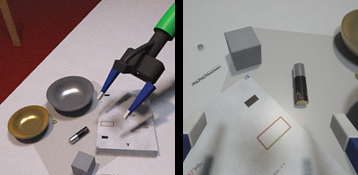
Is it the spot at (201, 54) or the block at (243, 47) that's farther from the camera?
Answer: The spot at (201, 54).
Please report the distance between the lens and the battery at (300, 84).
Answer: 22 centimeters.
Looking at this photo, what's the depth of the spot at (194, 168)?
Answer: 15 centimeters.
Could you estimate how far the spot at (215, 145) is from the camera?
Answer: 16 centimeters.
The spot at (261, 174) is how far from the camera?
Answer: 15 centimeters.
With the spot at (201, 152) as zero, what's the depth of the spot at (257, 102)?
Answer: 3 centimeters.
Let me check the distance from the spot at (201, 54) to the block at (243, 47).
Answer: 10 centimeters.
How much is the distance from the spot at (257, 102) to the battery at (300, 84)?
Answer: 7 centimeters.
